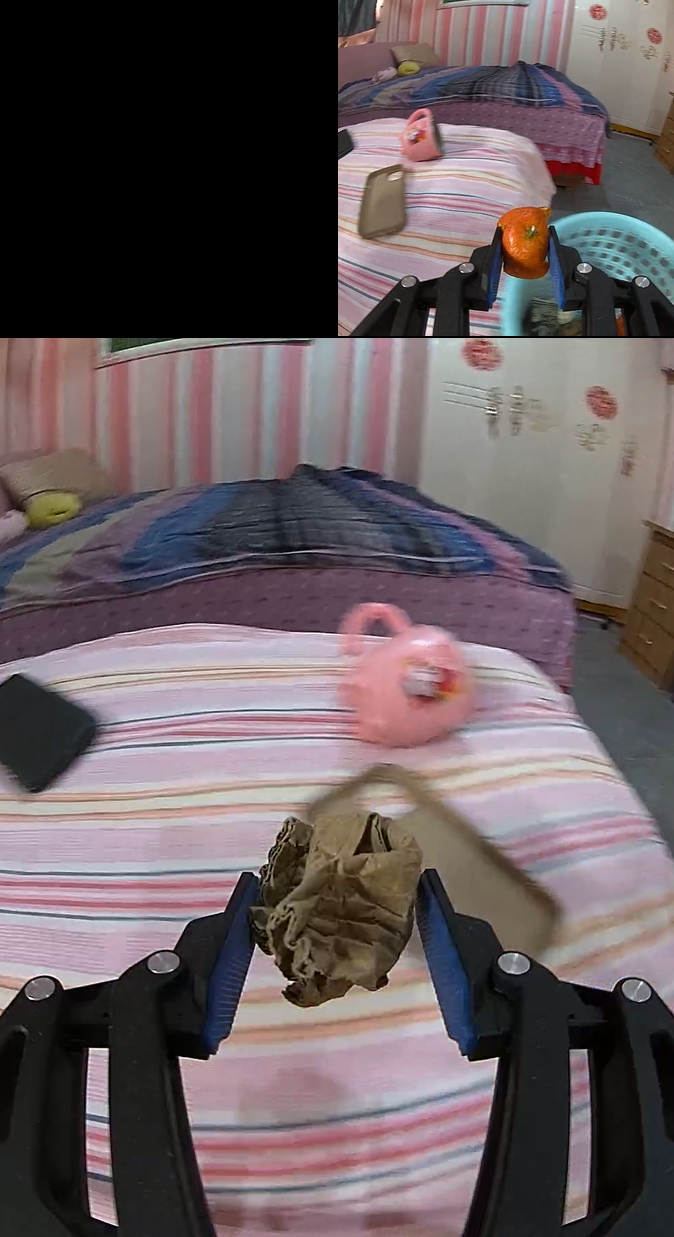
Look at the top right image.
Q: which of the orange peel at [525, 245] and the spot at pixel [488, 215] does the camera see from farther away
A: the spot at pixel [488, 215]
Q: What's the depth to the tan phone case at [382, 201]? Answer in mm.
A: 245 mm
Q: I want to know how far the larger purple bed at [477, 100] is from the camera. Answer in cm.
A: 84.0 cm
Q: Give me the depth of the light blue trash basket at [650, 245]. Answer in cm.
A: 20.6 cm
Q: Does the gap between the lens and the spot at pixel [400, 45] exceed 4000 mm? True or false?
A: false
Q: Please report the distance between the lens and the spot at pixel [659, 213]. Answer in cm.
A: 92.3 cm
